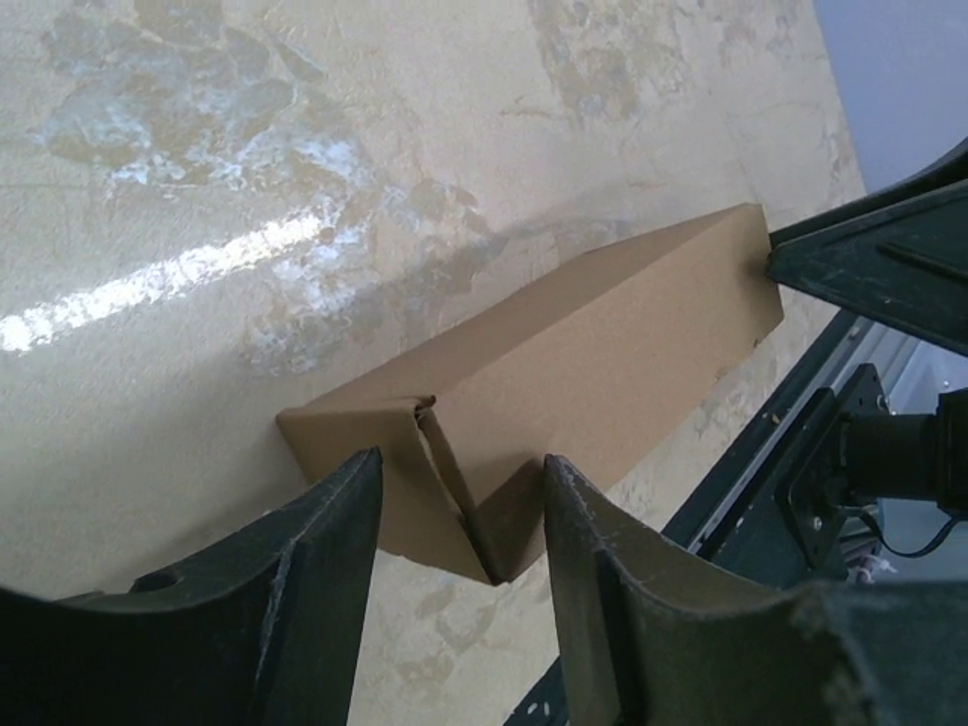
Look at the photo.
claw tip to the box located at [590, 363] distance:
4.7 cm
